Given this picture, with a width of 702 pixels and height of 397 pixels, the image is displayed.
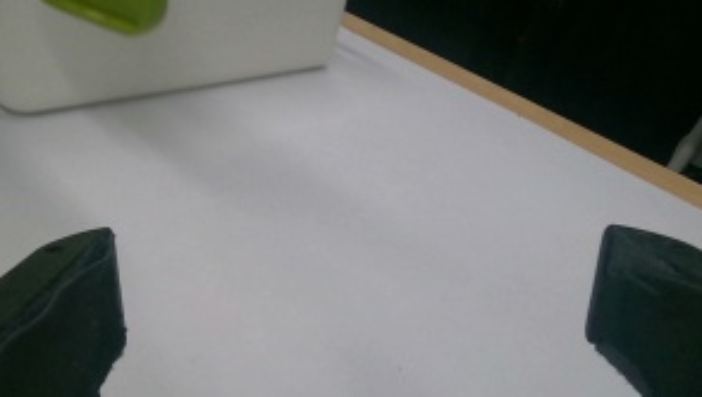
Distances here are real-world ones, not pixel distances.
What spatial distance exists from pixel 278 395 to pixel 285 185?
0.139 meters

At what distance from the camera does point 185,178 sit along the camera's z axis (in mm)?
288

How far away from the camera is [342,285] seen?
24.7 centimetres

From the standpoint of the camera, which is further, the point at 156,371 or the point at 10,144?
the point at 10,144

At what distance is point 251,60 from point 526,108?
0.945 feet

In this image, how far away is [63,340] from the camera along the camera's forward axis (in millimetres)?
67

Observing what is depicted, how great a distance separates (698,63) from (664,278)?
6.120 feet

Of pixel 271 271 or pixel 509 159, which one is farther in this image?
pixel 509 159

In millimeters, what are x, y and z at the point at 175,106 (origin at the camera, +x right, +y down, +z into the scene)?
(-121, -63, 349)

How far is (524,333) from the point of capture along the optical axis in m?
0.248

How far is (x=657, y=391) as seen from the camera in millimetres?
80

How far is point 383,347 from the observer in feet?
0.727

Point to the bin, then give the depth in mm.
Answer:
[199, 10], 338 mm

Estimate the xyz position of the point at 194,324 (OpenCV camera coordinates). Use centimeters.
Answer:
(-6.5, 5.2, 20.8)

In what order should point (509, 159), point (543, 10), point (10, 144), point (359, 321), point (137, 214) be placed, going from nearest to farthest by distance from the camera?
1. point (359, 321)
2. point (137, 214)
3. point (10, 144)
4. point (509, 159)
5. point (543, 10)

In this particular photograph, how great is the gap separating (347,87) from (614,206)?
21.8cm

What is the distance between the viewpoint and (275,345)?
210 millimetres

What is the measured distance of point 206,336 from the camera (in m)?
0.206
